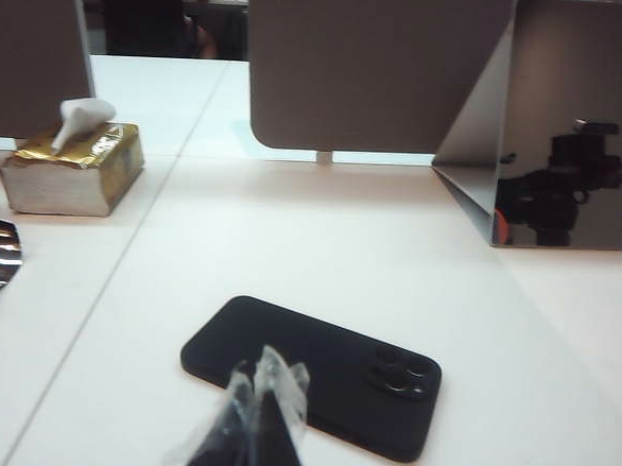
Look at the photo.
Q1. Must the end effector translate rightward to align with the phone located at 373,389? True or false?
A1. true

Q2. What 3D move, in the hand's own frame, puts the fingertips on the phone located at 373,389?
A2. right 53 mm, down 162 mm and forward 145 mm

